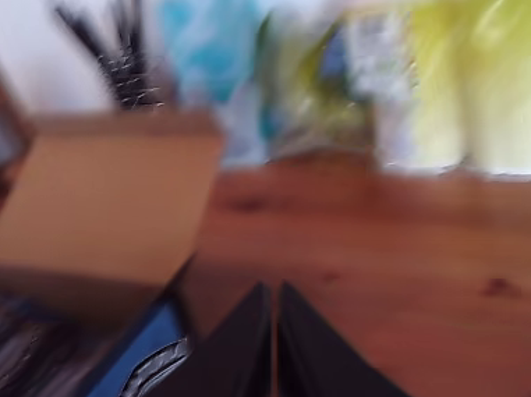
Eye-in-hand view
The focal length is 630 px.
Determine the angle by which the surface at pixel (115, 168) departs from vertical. 56 degrees
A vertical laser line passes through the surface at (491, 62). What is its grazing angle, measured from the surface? 2 degrees
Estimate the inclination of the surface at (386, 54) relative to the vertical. 9 degrees
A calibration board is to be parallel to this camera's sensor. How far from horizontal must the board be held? 63 degrees
